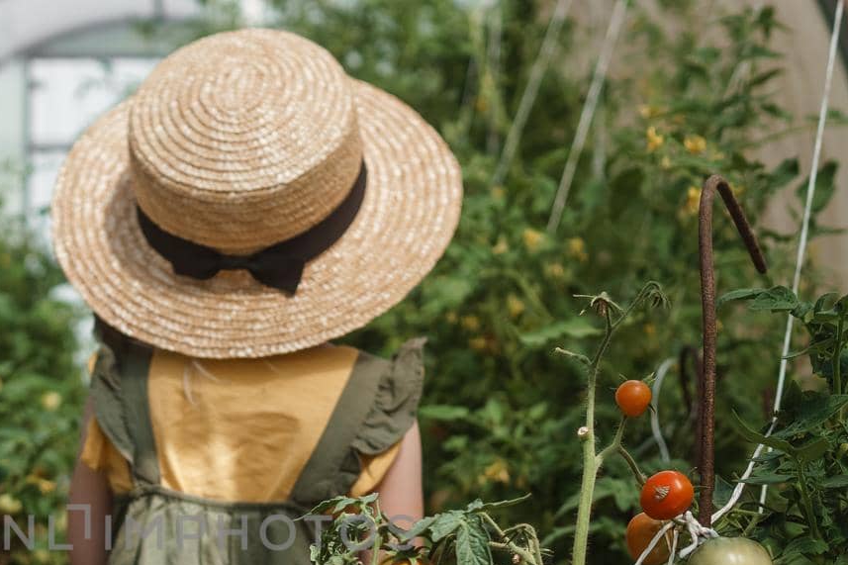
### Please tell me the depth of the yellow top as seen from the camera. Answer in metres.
Its depth is about 1.66 m.

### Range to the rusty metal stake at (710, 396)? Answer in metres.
That's 1.25 m.

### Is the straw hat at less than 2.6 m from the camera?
yes

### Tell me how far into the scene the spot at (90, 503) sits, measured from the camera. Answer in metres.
Somewhere near 1.79 m.

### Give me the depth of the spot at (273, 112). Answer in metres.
About 1.61 m.

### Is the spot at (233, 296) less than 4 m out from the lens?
yes

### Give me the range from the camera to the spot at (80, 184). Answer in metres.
1.79 m from the camera.

